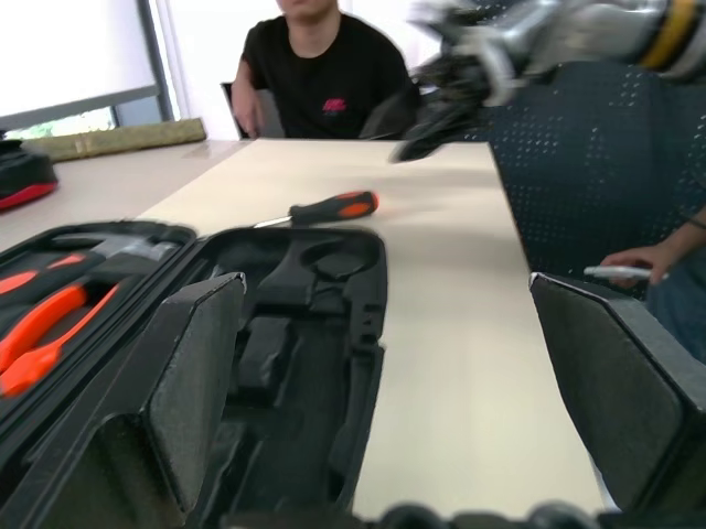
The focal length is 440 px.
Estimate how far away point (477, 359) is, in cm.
24.0
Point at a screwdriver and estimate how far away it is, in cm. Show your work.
Pixel: (356, 204)
Endpoints: (276, 218), (377, 201)
Apparent size = sqrt((377 - 276)**2 + (218 - 201)**2) = 102 px
Real size ~ 9.7 cm
Distance from the camera = focal length * real size / apparent size = 440 * 9.7 / 102 = 41.8 cm
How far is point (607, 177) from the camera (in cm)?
91.0
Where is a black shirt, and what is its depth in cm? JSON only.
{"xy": [327, 94], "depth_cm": 93.0}
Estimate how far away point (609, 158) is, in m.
0.89
